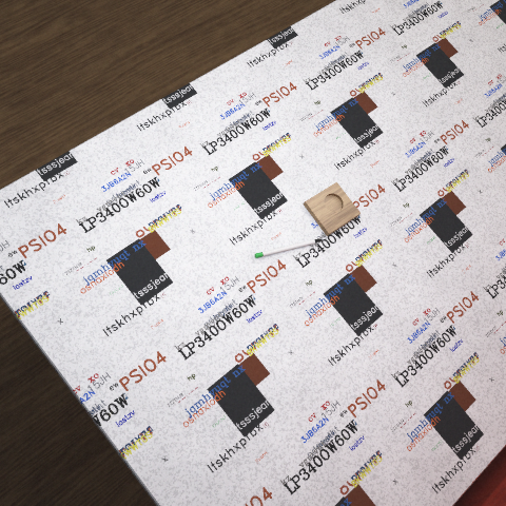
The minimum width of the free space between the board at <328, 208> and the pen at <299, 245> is 9 millimetres.
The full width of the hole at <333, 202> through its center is 33 millimetres.
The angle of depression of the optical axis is 65 deg.
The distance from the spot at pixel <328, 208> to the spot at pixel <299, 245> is 89 millimetres.
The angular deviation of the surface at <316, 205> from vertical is 89 deg.
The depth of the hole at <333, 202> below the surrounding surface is 6 millimetres.
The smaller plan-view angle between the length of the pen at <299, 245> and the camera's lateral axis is 19 deg.
